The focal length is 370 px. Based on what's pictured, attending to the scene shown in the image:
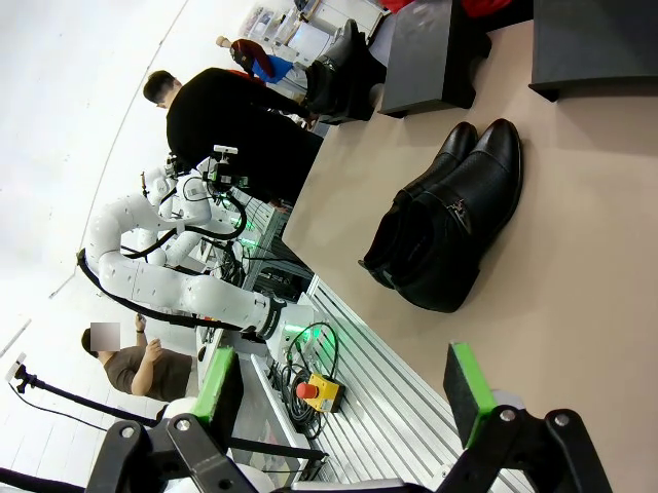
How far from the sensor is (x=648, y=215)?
0.256 meters

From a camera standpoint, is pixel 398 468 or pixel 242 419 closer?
pixel 398 468

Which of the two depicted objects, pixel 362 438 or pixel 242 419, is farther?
pixel 242 419

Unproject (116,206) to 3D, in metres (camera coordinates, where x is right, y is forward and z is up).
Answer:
(-0.599, 0.927, 0.132)

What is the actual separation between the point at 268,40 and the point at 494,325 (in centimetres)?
409.3

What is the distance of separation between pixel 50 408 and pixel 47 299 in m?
1.660

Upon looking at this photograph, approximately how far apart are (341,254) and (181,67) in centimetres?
382.8

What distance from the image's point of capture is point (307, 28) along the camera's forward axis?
3.451 metres

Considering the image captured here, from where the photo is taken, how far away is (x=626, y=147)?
0.290m

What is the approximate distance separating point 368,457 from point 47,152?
4.496 m

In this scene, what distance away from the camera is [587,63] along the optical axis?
28.8 cm

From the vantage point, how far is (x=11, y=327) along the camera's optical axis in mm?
2481

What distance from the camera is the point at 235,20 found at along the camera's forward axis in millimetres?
3549

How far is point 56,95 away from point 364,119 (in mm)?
4098

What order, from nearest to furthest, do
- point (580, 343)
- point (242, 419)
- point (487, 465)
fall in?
1. point (487, 465)
2. point (580, 343)
3. point (242, 419)

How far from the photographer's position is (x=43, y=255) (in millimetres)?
3641

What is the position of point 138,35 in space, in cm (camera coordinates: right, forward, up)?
(-211.6, 323.6, 241.7)

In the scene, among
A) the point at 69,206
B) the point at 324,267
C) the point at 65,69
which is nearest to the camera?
the point at 324,267

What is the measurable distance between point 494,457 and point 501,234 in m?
0.397

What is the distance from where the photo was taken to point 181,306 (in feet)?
3.104

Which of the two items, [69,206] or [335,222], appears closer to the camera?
[335,222]

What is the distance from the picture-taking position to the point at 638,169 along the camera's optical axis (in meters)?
0.273

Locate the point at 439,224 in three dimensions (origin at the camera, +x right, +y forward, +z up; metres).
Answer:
(0.125, 0.413, 0.034)
